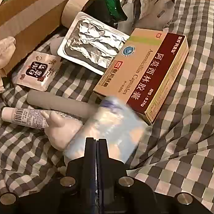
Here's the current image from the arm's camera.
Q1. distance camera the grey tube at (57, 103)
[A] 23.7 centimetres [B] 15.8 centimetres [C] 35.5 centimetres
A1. A

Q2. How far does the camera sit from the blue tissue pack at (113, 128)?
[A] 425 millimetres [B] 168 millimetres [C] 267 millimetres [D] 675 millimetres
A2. B

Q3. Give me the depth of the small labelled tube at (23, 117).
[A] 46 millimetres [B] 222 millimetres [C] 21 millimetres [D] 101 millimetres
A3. B

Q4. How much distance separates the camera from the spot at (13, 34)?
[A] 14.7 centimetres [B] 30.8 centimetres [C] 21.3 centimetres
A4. C

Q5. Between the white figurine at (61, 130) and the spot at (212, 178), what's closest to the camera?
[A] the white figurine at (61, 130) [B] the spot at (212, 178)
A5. B

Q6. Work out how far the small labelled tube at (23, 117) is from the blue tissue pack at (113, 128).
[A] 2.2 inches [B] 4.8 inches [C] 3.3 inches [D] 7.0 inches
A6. B

